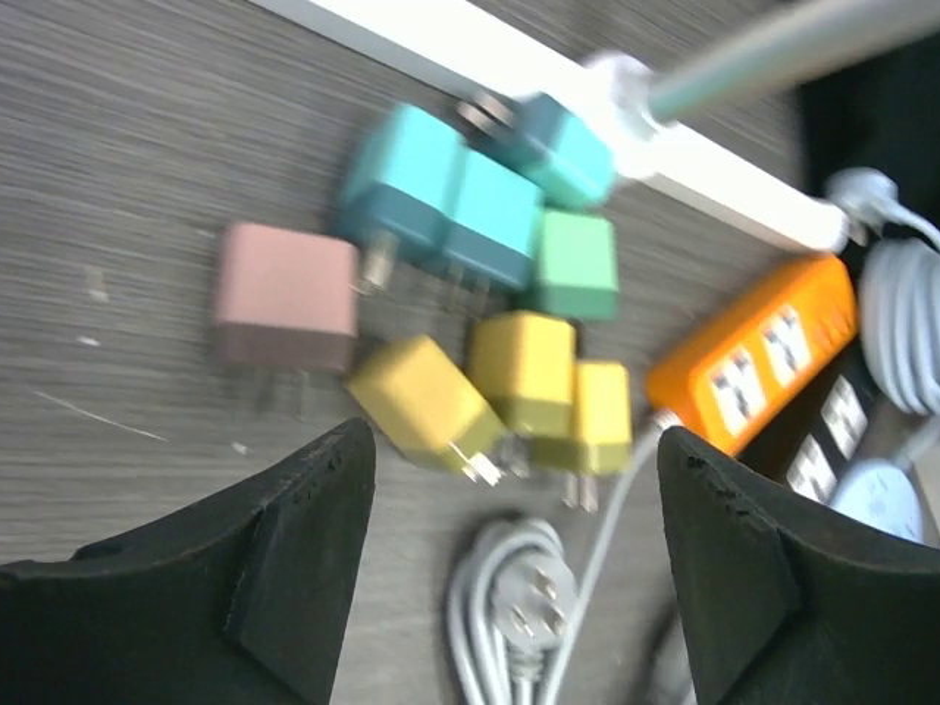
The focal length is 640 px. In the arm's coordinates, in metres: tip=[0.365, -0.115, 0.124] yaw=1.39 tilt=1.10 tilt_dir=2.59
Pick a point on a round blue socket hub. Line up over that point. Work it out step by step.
Round blue socket hub: at (876, 495)
Going straight down, the gripper lands at: (348, 430)
Error right in the image ≈ 0.318 m
Error up in the image ≈ -0.042 m
Image right, in the arm's axes = (cos(yaw), sin(yaw)) = (cos(1.39), sin(1.39)) = (0.180, 0.984)
Image up, in the arm's axes = (-sin(yaw), cos(yaw)) = (-0.984, 0.180)
Move = error right · image right + error up · image up = 0.318 · (0.180, 0.984) + (-0.042) · (-0.984, 0.180) = (0.099, 0.305) m
Target = tip + move = (0.365, -0.115) + (0.099, 0.305) = (0.464, 0.190) m
Distance to move = √(0.099² + 0.305²) = 0.321 m
Lined up before moving (within 0.02 m)? 0.321 ≥ 0.02, so no
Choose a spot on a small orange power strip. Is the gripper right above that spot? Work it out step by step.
Small orange power strip: at (729, 378)
Going straight down, the gripper lands at: (348, 430)
Error right in the image ≈ 0.180 m
Error up in the image ≈ 0.025 m
Image right, in the arm's axes = (cos(yaw), sin(yaw)) = (cos(1.39), sin(1.39)) = (0.180, 0.984)
Image up, in the arm's axes = (-sin(yaw), cos(yaw)) = (-0.984, 0.180)
Move = error right · image right + error up · image up = 0.180 · (0.180, 0.984) + 0.025 · (-0.984, 0.180) = (0.008, 0.182) m
Target = tip + move = (0.365, -0.115) + (0.008, 0.182) = (0.373, 0.067) m
Distance to move = √(0.008² + 0.182²) = 0.182 m
Lined up (within 0.02 m)? 0.182 ≥ 0.02, so no
